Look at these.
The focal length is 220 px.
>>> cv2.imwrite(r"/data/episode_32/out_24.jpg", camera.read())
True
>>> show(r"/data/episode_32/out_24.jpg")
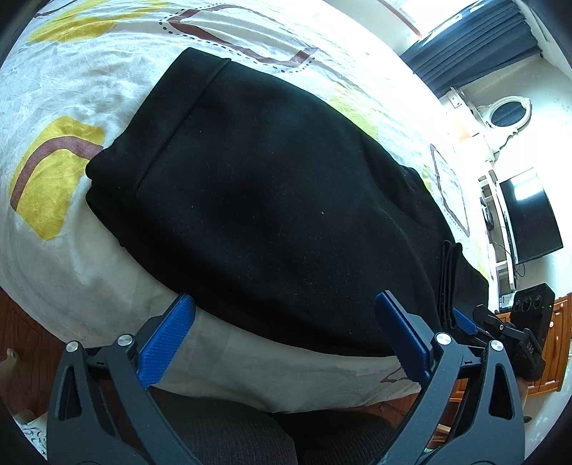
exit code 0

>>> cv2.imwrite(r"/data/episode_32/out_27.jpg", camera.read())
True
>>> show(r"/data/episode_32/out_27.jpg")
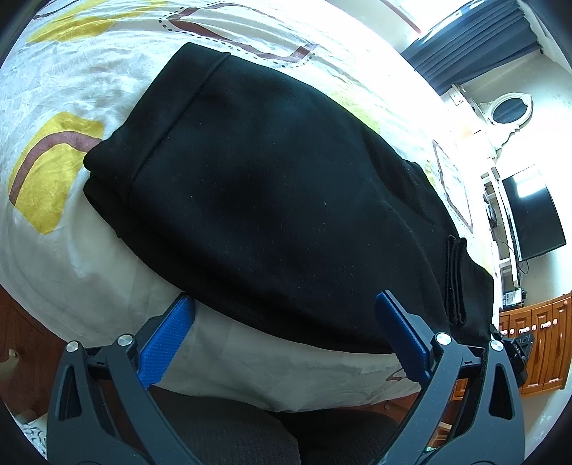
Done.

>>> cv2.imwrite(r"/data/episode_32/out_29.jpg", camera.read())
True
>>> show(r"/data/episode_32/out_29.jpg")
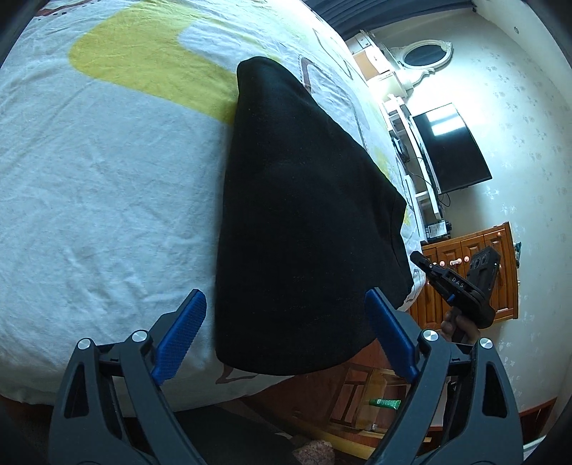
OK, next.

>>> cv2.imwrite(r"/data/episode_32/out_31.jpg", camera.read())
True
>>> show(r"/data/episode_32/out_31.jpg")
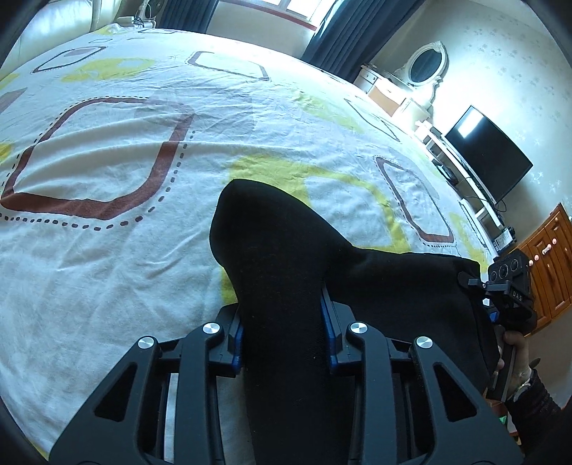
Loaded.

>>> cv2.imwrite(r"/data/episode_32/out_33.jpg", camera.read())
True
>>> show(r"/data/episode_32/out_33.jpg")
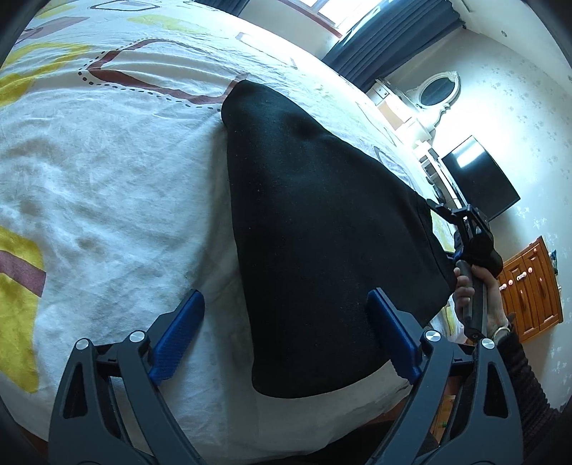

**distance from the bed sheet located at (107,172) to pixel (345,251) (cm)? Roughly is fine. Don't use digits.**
fifteen centimetres

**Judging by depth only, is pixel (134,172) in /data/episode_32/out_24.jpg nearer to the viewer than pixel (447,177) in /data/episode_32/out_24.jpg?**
yes

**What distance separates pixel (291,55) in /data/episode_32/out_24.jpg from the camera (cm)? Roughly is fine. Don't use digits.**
twenty-five centimetres

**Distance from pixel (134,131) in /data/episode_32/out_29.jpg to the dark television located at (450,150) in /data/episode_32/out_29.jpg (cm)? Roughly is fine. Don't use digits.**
two hundred sixteen centimetres

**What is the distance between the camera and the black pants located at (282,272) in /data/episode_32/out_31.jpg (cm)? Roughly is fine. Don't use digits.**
eleven centimetres

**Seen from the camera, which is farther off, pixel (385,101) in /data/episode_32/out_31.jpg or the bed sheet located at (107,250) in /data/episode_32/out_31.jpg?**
pixel (385,101) in /data/episode_32/out_31.jpg

